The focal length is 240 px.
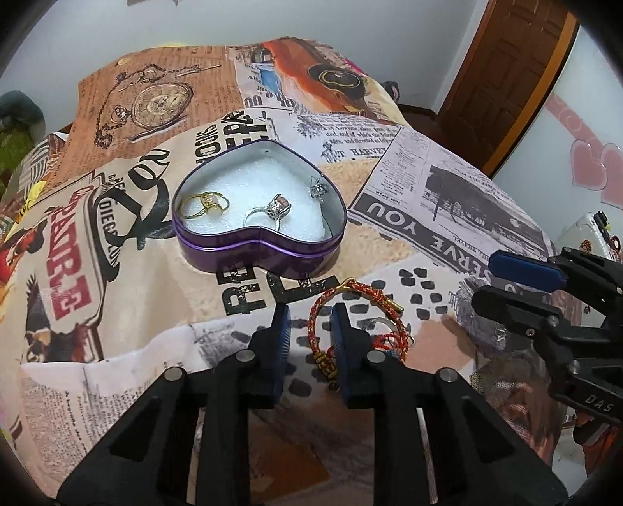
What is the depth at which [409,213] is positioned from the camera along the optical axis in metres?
0.187

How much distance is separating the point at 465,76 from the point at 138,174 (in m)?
2.203

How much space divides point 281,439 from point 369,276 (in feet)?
0.356

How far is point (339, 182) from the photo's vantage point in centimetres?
19.6

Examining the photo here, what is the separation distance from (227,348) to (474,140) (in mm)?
2108

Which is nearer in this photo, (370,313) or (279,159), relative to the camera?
(370,313)

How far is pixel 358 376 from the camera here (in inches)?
2.81

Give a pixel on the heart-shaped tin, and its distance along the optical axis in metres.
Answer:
(259, 212), 0.131 metres

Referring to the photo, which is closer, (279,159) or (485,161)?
(279,159)

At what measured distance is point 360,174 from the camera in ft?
0.671

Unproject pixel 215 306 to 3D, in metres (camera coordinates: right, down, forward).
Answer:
(-0.051, 0.029, 0.117)

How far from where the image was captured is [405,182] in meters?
0.213

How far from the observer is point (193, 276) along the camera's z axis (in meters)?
0.125

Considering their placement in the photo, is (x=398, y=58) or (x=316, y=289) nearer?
(x=316, y=289)

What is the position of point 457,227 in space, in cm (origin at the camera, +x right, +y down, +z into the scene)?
(13.1, -2.1, 18.6)

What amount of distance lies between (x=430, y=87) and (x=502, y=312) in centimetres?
221.3

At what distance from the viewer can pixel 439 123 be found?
5.595 ft

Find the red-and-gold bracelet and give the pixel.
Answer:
(352,325)

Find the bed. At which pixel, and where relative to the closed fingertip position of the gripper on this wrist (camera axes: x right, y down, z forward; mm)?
(448, 202), offset (134, -82, 75)

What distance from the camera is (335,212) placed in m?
0.140
